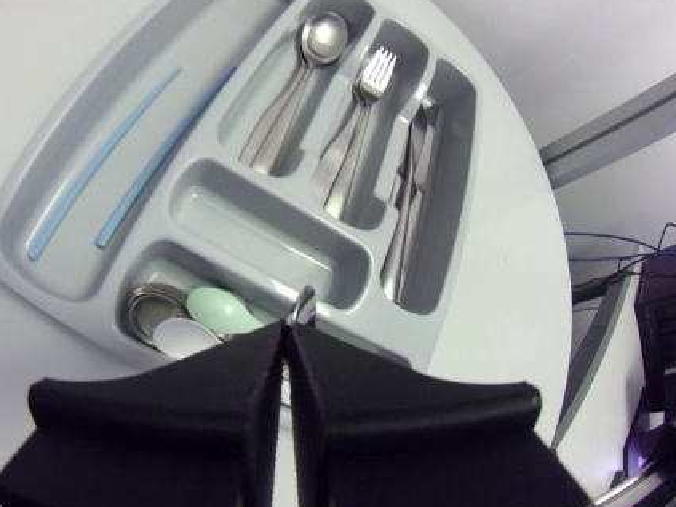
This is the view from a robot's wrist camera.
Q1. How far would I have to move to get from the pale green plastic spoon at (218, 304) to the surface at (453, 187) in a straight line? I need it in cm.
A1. 21.1cm

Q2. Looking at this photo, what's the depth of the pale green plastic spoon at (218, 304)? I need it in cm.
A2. 19.8cm

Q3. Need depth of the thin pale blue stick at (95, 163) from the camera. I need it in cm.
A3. 19.1cm

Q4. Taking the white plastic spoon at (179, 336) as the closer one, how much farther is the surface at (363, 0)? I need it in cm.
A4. 10.6cm

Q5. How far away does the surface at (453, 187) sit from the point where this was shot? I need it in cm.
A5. 29.7cm

